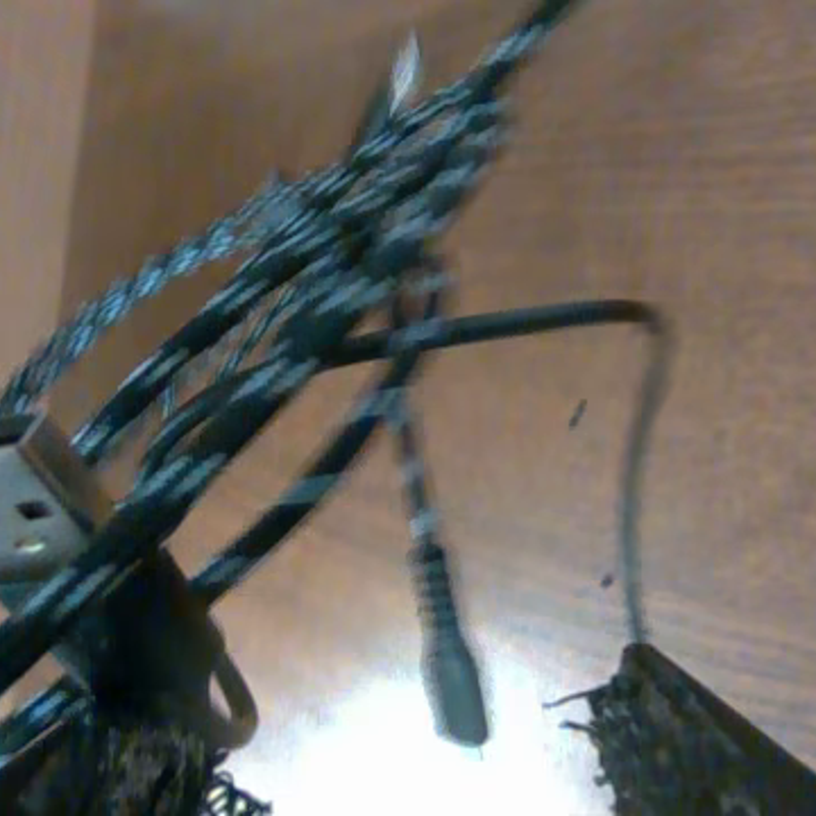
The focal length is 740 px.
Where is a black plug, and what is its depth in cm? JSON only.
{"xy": [452, 669], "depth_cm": 32.2}
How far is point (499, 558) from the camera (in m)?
0.309
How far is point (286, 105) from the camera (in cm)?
43.8
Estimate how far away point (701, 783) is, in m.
0.067
